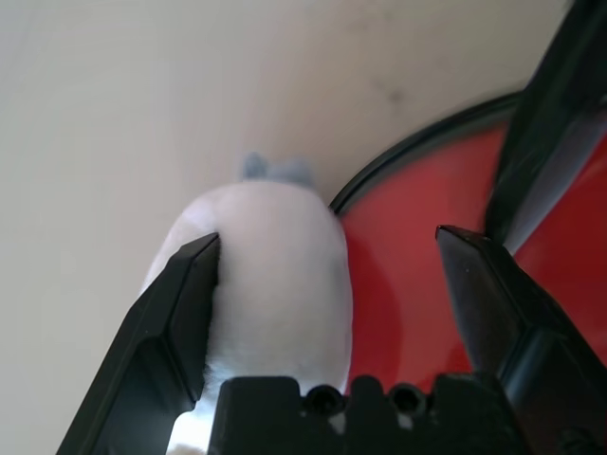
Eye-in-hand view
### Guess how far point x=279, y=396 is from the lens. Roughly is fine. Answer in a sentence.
Along the camera's viewing axis, point x=279, y=396 is 6cm out.

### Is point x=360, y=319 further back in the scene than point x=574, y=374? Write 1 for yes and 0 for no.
1

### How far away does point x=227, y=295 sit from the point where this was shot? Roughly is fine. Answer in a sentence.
From where the picture was taken, point x=227, y=295 is about 12cm away.

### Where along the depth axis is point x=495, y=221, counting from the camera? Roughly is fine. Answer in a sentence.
Point x=495, y=221 has a depth from the camera of 12cm.

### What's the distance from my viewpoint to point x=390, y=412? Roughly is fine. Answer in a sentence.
The camera is separated from point x=390, y=412 by 6cm.

